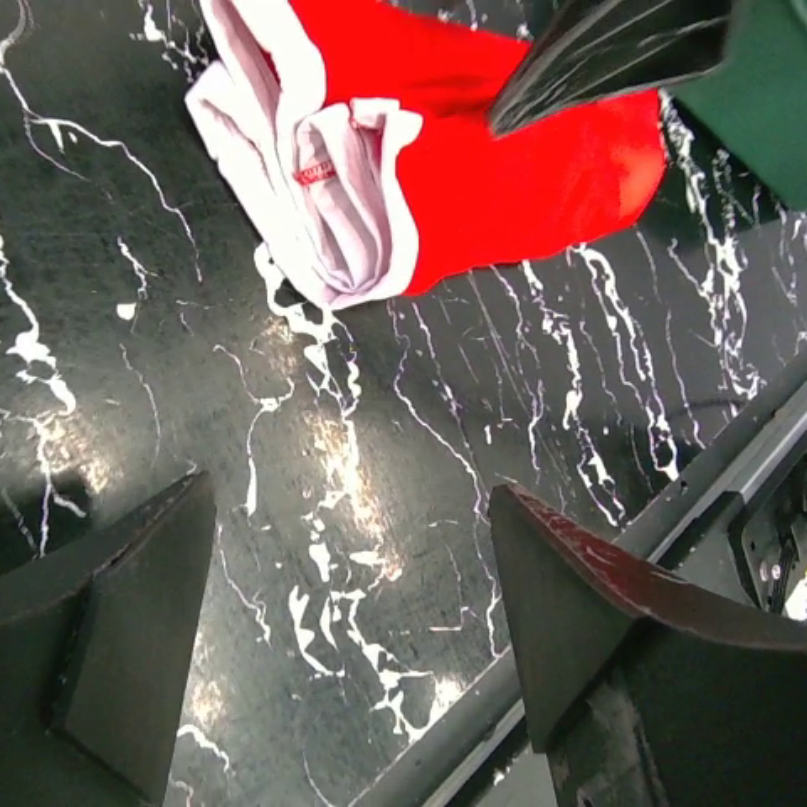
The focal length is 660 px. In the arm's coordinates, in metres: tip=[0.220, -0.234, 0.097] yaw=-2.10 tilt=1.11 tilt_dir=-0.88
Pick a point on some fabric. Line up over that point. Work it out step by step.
Fabric: at (337, 110)
Going straight down, the gripper lands at: (210, 493)
Error right in the picture: about 0.028 m
Error up in the picture: about 0.133 m
Picture right, in the arm's axes = (cos(yaw), sin(yaw)) = (cos(-2.10), sin(-2.10)) = (-0.505, -0.863)
Picture up, in the arm's axes = (-sin(yaw), cos(yaw)) = (0.863, -0.505)
Move = error right * picture right + error up * picture up = 0.028 * (-0.505, -0.863) + 0.133 * (0.863, -0.505) = (0.101, -0.091) m
Target = tip + move = (0.220, -0.234) + (0.101, -0.091) = (0.321, -0.325) m
Distance to move = sqrt(0.101^2 + (-0.091)^2) = 0.136 m
Lined up already (within 0.02 m)? 0.136 >= 0.02, so no
